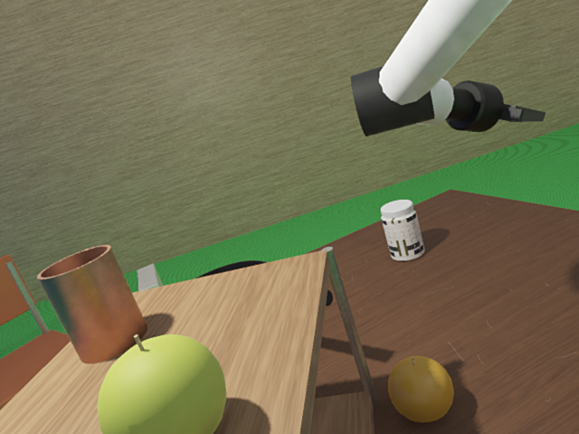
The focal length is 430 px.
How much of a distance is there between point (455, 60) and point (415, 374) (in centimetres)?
34.1

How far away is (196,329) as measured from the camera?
1.366ft

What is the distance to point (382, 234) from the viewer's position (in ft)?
3.549

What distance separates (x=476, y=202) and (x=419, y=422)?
2.348ft

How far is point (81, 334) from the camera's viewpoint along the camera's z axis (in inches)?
15.91

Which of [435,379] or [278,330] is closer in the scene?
[278,330]

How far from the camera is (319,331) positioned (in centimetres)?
36.9

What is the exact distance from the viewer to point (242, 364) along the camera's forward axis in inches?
13.33

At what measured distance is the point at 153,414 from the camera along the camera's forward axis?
0.232m

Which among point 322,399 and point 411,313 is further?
point 411,313

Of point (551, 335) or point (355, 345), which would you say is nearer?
point (355, 345)

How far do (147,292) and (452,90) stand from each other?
0.449m

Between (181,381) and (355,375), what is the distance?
43.7cm

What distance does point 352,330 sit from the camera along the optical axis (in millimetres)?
530

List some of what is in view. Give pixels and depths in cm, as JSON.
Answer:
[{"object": "mug", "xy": [93, 304], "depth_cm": 39.9}, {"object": "jar", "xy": [402, 231], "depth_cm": 88.0}]

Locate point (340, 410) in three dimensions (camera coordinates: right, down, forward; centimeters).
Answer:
(6.5, 24.6, 54.8)

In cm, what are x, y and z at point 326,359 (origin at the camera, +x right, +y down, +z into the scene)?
(5.8, 22.5, 68.1)

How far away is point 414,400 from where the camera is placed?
48.4 cm
